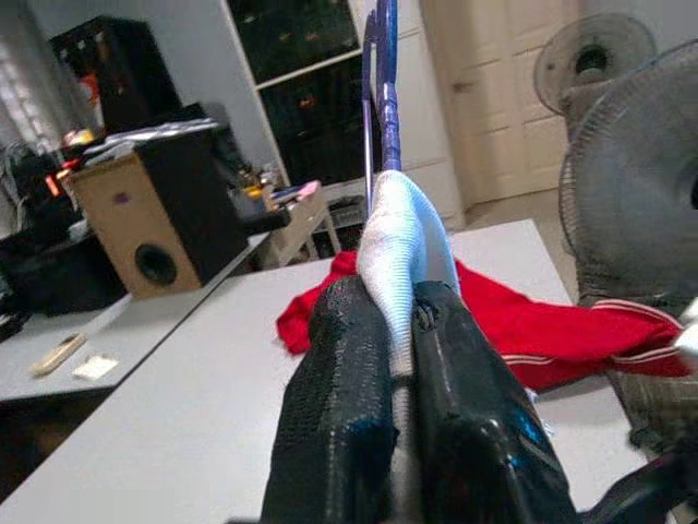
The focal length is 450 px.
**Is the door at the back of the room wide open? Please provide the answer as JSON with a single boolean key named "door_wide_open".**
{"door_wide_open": false}

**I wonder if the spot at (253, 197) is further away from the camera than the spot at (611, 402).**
Yes.

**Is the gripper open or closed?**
The gripper is closed on a piece of white fabric.

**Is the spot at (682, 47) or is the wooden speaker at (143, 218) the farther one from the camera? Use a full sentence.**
Seen from the camera, of the spot at (682, 47) and the wooden speaker at (143, 218) the further one is the wooden speaker at (143, 218).

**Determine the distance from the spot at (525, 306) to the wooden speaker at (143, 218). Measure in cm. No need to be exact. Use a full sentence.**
In the real scene, the spot at (525, 306) and the wooden speaker at (143, 218) are separated by 82 centimetres, point to point.

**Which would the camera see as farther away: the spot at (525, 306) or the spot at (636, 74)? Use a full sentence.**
Given the spot at (525, 306) and the spot at (636, 74), the farther one from the lens is the spot at (636, 74).

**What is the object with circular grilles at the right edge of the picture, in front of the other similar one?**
An electric fan

